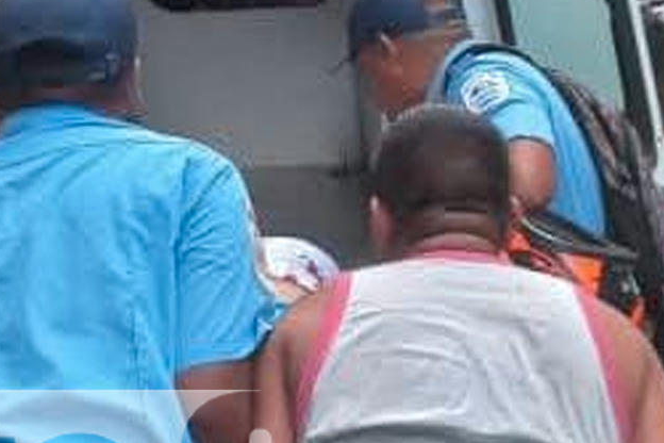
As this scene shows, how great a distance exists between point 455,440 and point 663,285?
1608mm

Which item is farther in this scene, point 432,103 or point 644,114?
point 644,114

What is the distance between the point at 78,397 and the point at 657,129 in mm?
2761

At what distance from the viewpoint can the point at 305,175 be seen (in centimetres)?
896

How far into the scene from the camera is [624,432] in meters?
3.37

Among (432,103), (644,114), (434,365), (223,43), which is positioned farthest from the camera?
(223,43)

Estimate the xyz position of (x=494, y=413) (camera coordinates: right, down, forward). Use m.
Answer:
(0.21, 0.25, 3.24)

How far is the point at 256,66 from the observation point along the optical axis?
9073 mm

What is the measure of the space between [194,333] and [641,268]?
154 cm

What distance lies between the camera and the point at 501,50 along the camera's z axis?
15.9ft

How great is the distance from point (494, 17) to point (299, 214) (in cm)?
200

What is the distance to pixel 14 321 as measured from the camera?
3.38 metres

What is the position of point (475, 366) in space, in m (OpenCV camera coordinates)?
(0.19, 0.19, 3.28)

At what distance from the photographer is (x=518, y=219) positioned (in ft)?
13.8

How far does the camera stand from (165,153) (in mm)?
3453

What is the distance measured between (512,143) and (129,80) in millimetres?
1189

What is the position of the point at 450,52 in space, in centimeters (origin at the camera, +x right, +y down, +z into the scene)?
(24, -34, 493)

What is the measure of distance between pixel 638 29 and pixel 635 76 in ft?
0.37

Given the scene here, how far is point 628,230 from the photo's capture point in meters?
4.78

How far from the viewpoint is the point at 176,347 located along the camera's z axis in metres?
3.39

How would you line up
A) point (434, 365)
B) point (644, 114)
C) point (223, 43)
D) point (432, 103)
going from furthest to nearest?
point (223, 43) → point (644, 114) → point (432, 103) → point (434, 365)

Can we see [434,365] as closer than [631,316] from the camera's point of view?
Yes

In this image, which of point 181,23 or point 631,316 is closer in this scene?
point 631,316
